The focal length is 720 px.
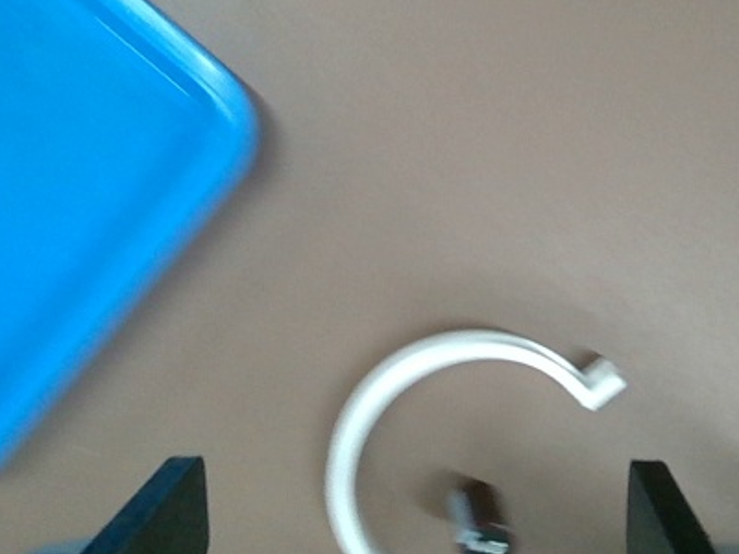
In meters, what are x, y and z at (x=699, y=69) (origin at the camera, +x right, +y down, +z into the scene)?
(0.184, -0.116, 0.374)

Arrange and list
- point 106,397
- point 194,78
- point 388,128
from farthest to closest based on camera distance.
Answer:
point 106,397, point 388,128, point 194,78

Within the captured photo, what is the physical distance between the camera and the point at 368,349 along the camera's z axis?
0.407 m

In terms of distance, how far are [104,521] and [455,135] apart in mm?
289

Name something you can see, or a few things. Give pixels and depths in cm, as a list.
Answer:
- capacitor (475, 527): 37.7 cm
- clip (396, 373): 38.9 cm

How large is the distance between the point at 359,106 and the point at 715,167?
0.205 m

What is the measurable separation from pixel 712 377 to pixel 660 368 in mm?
33

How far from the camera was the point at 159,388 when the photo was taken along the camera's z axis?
41.2 cm

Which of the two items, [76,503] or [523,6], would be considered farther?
[76,503]

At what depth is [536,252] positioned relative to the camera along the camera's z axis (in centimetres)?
39.6

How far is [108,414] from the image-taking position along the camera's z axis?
16.33 inches

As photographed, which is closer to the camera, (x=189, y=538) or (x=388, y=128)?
(x=189, y=538)

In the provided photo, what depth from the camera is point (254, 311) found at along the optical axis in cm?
40.3

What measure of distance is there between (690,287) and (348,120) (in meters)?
0.217

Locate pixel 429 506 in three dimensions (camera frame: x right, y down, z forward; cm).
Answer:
(3.6, 13.3, 42.4)

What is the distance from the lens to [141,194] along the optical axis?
1.279 feet

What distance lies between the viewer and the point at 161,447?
41.8cm

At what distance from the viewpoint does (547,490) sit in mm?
422
